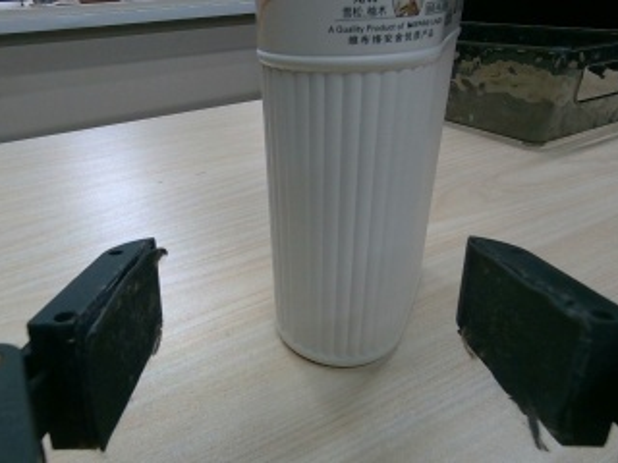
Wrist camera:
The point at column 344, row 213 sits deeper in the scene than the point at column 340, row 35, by 2.6 centimetres.
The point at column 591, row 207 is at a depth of 28.6 centimetres.
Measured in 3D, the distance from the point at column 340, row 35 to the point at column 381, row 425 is 12.6 centimetres.
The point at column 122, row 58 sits 141.5 centimetres from the camera.
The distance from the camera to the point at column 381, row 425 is 14.8 centimetres.
